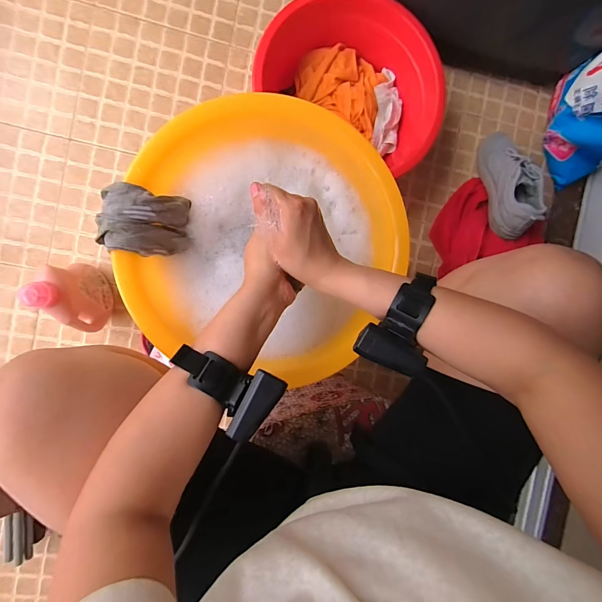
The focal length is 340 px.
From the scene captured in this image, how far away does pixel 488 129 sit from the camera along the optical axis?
89.4cm

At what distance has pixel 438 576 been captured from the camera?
21.5 cm

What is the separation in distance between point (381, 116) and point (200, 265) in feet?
1.894

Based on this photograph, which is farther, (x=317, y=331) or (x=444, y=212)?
(x=444, y=212)

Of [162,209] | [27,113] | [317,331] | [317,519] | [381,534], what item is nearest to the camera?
[381,534]

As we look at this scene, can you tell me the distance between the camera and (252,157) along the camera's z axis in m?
0.485

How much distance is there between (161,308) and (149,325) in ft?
0.102

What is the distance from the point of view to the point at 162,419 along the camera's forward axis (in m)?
0.295

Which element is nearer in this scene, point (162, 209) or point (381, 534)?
point (381, 534)

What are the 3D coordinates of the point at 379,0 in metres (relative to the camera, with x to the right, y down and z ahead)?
(0.159, -0.611, 0.695)

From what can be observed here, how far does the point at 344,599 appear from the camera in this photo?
217 mm

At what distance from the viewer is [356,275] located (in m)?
0.354

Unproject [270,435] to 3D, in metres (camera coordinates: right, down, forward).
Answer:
(-0.049, 0.217, 0.552)

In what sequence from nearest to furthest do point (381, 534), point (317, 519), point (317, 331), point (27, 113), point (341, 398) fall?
point (381, 534)
point (317, 519)
point (317, 331)
point (341, 398)
point (27, 113)

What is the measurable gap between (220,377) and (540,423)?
0.908ft

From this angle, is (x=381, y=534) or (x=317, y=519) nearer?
(x=381, y=534)

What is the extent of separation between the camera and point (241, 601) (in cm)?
23.8

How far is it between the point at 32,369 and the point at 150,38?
0.813 m

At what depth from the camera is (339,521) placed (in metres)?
0.296

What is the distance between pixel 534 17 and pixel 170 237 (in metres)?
1.004

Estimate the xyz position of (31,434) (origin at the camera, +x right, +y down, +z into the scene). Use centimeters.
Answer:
(-22.9, 11.3, 29.0)

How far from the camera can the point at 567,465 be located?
9.75 inches

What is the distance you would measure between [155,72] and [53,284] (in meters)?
0.541
